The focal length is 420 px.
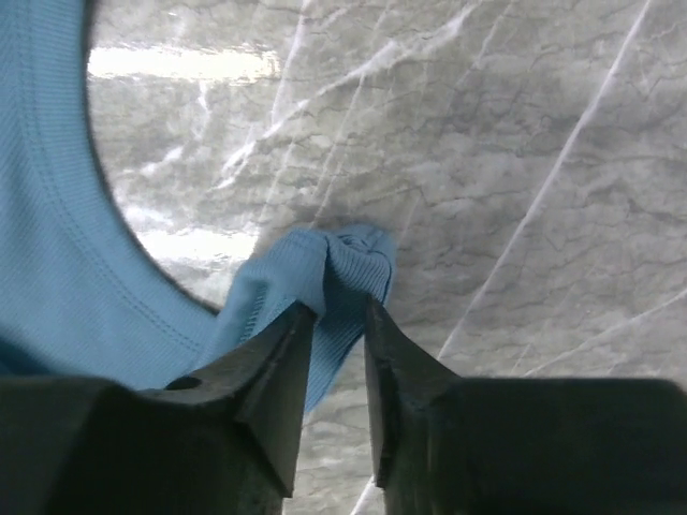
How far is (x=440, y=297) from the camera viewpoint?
0.18 metres

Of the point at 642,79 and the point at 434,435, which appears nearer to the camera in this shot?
the point at 434,435

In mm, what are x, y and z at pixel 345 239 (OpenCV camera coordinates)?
(-3, -6, 158)

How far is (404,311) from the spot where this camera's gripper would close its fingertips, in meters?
0.04

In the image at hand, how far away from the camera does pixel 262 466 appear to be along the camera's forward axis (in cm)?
7.7

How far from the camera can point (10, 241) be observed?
0.16 m

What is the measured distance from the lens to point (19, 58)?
5.51 inches

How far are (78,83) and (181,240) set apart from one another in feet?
0.21

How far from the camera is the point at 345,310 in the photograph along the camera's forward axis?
0.528ft

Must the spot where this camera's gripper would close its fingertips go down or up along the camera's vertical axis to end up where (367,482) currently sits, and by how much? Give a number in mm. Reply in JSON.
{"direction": "down", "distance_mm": 94}

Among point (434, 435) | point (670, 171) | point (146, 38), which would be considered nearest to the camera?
point (434, 435)

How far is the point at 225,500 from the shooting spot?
0.07 m

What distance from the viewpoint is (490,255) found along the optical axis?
0.559 ft

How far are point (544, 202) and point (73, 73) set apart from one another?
0.18m

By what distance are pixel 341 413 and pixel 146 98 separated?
152 mm

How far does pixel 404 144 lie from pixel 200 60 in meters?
0.08

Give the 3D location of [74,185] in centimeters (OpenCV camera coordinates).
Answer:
(-10.3, -2.6, 15.5)

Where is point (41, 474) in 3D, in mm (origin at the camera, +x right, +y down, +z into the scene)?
(-22, 16, 30)

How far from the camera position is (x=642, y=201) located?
0.17 metres

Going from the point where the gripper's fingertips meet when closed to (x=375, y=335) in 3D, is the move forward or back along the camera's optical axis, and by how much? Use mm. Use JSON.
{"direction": "back", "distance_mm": 41}

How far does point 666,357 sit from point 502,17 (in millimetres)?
164

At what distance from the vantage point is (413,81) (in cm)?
14.8

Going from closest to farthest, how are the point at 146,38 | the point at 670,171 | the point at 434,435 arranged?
1. the point at 434,435
2. the point at 146,38
3. the point at 670,171

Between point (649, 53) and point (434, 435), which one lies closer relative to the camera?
point (434, 435)

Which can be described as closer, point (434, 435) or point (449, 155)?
point (434, 435)

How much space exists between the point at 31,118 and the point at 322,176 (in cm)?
10.4

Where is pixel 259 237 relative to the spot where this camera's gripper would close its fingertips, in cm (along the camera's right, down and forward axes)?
(-3.1, -2.5, 1.6)
